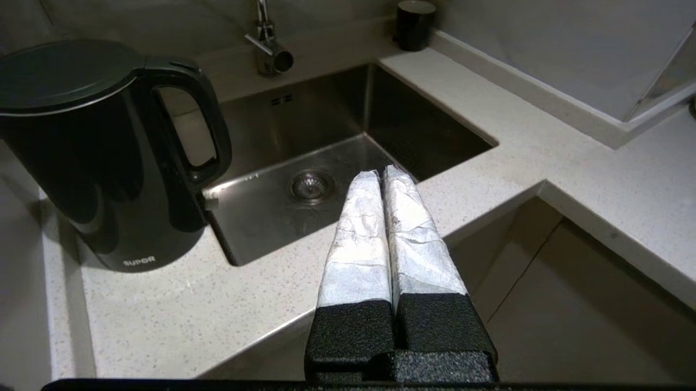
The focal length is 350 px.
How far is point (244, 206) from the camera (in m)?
0.75
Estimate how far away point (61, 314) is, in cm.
34.6
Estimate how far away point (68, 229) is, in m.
0.45
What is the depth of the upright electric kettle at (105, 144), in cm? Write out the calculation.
Real span ≈ 18.4 cm
Edges: (46, 193), (200, 69)
Apparent span = √((200 − 46)² + (193 − 69)²) = 198 px
Depth = focal length × real span ÷ apparent span = 350 × 18.4 ÷ 198 = 32.5 cm
